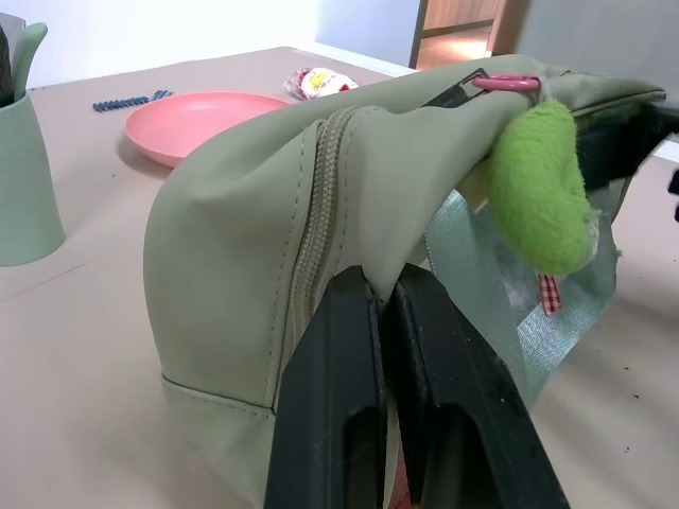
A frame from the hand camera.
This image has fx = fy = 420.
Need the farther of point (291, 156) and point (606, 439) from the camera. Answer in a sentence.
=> Of the two, point (291, 156) and point (606, 439), the farther is point (606, 439).
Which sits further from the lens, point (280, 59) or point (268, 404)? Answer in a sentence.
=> Of point (268, 404) and point (280, 59), the one sitting further away is point (280, 59).
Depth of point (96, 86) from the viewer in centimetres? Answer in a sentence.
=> From the viewpoint of this photo, point (96, 86) is 58.0 cm away.
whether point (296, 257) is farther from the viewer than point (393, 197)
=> yes
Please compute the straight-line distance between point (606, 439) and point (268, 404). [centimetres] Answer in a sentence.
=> The vector from point (606, 439) to point (268, 404) has a length of 19.2 cm.
